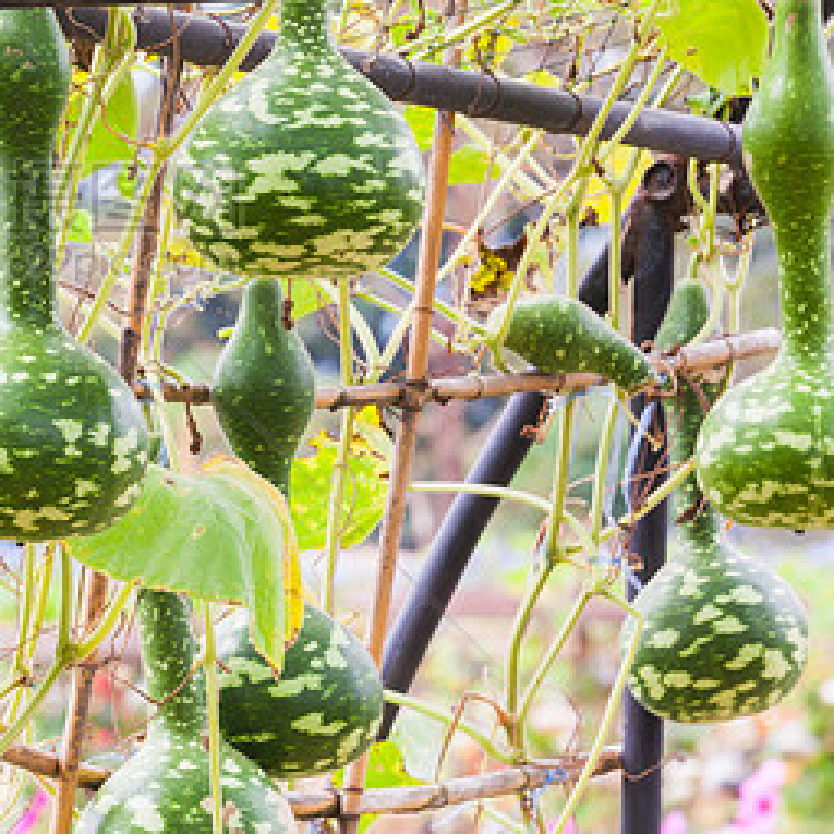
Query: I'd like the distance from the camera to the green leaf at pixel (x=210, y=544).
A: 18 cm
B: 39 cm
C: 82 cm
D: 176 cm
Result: D
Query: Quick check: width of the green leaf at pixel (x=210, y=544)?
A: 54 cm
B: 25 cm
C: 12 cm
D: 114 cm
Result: C
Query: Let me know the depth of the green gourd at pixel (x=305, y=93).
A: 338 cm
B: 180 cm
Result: B
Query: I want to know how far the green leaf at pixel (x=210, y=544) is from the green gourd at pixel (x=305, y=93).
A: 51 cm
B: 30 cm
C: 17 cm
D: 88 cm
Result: B
